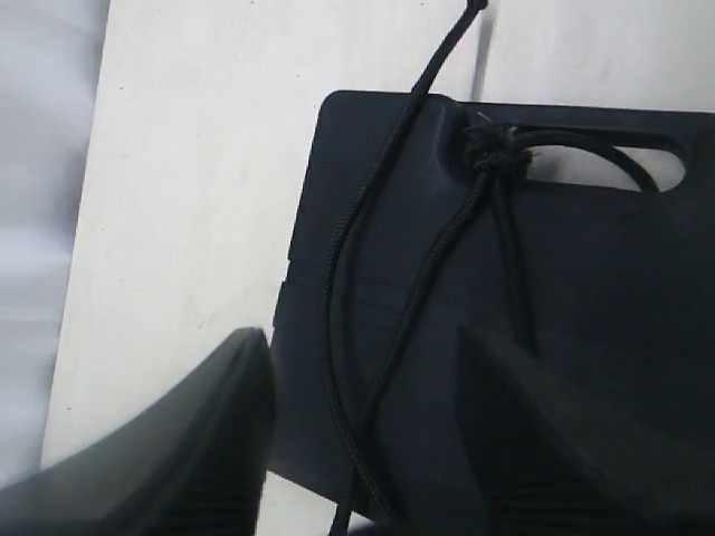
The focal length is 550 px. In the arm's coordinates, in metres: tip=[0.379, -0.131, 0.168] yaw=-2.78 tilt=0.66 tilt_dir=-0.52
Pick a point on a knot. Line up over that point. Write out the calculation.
Knot: at (489, 150)
Where the gripper would land: (495, 353)
Gap right in the picture ≈ 0.001 m
Gap up in the picture ≈ 0.090 m
Picture right, in the arm's axes = (cos(yaw), sin(yaw)) = (cos(-2.78), sin(-2.78)) = (-0.935, -0.354)
Picture up, in the arm's axes = (-sin(yaw), cos(yaw)) = (0.354, -0.935)
Move = gap right * picture right + gap up * picture up = 0.001 * (-0.935, -0.354) + 0.090 * (0.354, -0.935) = (0.031, -0.085) m
New position = tip + move = (0.379, -0.131) + (0.031, -0.085) = (0.410, -0.216) m
Length of the move = sqrt(0.031^2 + (-0.085)^2) = 0.090 m
Lined up already (within 0.02 m)? 0.090 >= 0.02, so no
